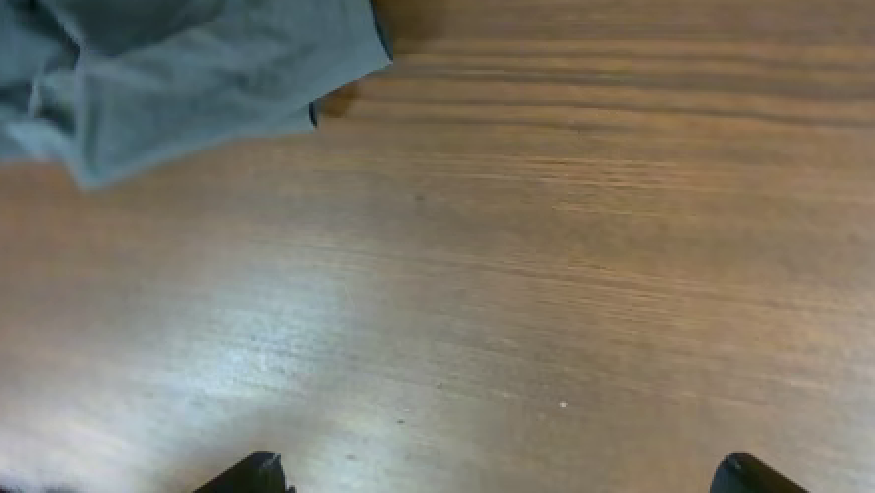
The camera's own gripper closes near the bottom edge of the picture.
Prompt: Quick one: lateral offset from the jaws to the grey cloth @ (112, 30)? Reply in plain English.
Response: The horizontal offset in the image from the tool tip to the grey cloth @ (112, 30) is 20.4 centimeters left.

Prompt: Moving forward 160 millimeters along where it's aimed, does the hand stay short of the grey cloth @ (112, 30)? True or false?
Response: True

